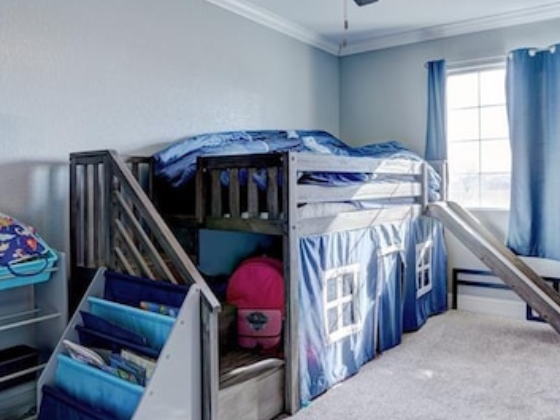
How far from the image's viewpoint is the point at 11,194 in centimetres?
252

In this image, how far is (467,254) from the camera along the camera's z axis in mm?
3875

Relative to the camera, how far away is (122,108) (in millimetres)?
2915

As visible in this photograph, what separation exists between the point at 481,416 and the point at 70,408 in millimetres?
1799

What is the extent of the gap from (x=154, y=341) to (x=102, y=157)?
39.5 inches

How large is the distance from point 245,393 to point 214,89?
216 centimetres

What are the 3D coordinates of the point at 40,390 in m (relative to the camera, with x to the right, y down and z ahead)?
(-0.96, 0.74, 2.13)

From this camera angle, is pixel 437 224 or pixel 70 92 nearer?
pixel 70 92

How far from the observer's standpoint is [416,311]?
338 centimetres

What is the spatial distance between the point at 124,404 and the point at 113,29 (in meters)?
2.09

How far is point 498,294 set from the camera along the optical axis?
3684 millimetres

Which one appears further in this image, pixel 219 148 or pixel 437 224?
pixel 437 224

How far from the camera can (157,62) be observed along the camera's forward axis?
10.1 ft

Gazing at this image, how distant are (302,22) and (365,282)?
7.73 ft

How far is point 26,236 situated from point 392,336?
221cm

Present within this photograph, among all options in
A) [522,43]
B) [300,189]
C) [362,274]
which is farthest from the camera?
[522,43]

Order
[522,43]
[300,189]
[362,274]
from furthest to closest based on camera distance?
1. [522,43]
2. [362,274]
3. [300,189]

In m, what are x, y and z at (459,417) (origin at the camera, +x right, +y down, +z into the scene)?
(0.87, 1.00, 2.17)

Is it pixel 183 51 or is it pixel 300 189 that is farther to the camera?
pixel 183 51

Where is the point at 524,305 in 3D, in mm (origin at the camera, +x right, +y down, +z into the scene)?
(2002, 782, 3540)

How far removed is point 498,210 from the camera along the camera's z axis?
12.0 feet

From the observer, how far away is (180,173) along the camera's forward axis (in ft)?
9.25

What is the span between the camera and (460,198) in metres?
3.92
